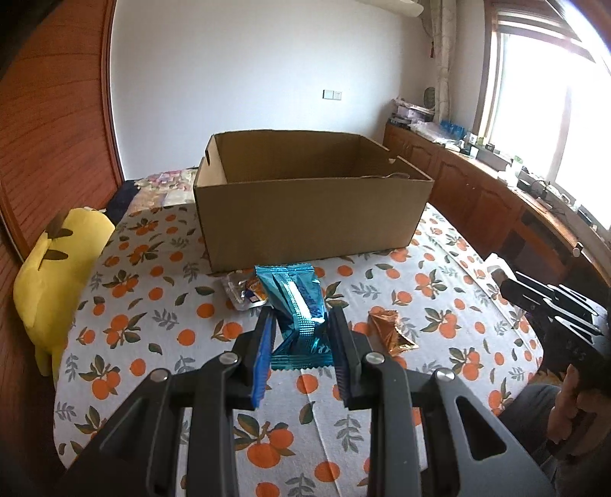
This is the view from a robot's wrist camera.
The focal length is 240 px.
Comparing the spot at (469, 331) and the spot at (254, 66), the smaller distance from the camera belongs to the spot at (469, 331).
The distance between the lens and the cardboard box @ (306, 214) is 259mm.
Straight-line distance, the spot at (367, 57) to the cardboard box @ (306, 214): 2144mm.
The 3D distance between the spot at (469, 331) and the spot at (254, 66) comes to 2033mm.
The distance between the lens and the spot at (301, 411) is 172mm.
